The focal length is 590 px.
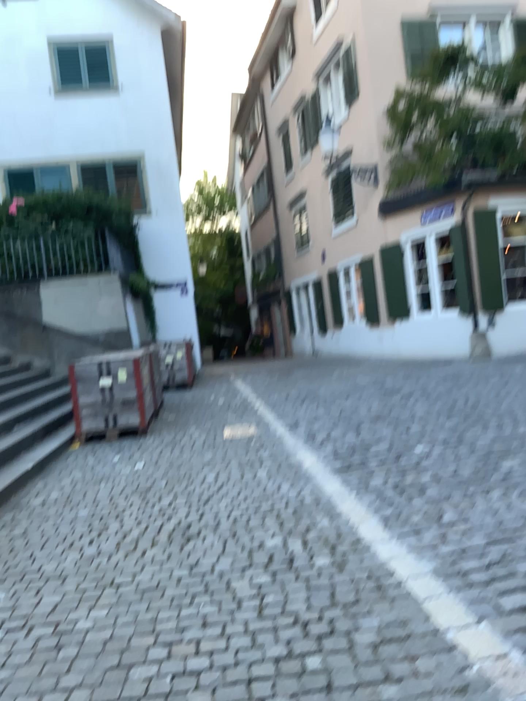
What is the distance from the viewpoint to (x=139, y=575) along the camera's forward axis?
3.07 m

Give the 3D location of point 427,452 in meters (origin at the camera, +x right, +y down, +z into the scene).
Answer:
(1.31, 0.86, 4.68)

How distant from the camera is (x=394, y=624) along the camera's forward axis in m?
2.37

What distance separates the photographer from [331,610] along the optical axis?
2525 millimetres

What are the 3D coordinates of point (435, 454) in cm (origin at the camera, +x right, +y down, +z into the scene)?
(134, 86, 457)

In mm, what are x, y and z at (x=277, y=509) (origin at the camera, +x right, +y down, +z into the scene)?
(99, 1098, 3898)

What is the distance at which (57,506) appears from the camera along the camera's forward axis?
173 inches

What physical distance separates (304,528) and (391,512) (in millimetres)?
542

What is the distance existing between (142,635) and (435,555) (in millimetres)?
1437

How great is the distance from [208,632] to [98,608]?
62 cm

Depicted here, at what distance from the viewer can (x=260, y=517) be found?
3.78 m

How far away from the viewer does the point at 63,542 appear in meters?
3.65

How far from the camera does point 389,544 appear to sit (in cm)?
312

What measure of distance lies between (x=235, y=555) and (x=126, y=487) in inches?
69.5

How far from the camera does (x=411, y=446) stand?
4906mm

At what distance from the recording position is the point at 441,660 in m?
2.11
